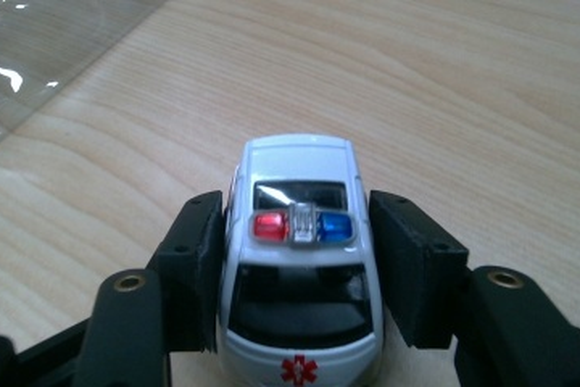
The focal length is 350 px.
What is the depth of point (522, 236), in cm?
11.2
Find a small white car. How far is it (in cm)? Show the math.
Pixel: (302, 313)
Opposite edges: (226, 259), (374, 259)
Span in the image = 374 − 226 = 148 px
Physical span ≈ 3.3 cm
Depth = focal length × physical span ÷ span in the image = 350 × 3.3 ÷ 148 = 7.8 cm
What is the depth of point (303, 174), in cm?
8.7
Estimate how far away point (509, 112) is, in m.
0.141
